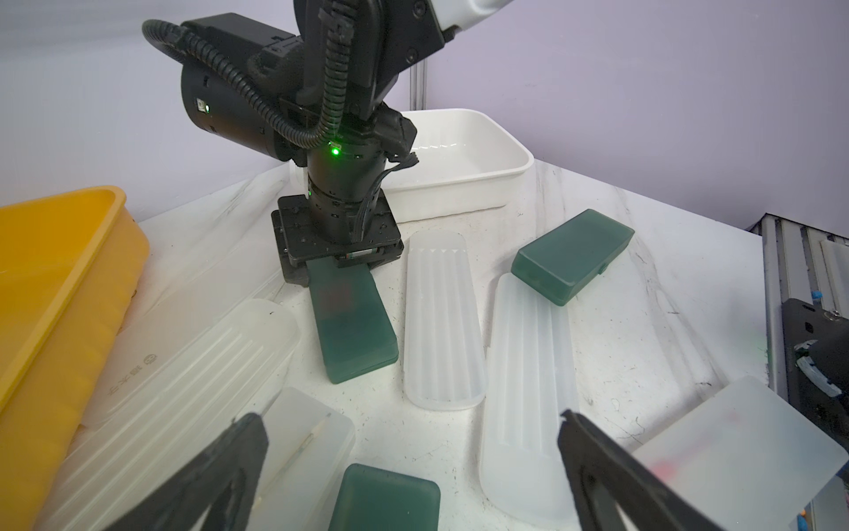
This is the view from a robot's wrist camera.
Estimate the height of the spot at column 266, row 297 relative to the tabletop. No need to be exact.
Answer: It's 0 cm up.
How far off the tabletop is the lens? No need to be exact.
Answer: It's 26 cm up.
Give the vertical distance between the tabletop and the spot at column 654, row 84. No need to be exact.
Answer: Its height is 14 cm.
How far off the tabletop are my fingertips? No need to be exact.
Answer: I'd estimate 16 cm.
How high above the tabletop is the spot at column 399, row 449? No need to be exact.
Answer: Its height is 0 cm.
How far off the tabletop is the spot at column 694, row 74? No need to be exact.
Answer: Its height is 16 cm.
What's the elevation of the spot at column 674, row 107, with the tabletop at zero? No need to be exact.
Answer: It's 12 cm up.
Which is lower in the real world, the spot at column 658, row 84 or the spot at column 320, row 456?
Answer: It's the spot at column 320, row 456.
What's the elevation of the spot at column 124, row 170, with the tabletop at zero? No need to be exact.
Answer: Its height is 6 cm.
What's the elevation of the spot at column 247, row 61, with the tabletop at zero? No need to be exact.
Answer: It's 22 cm up.
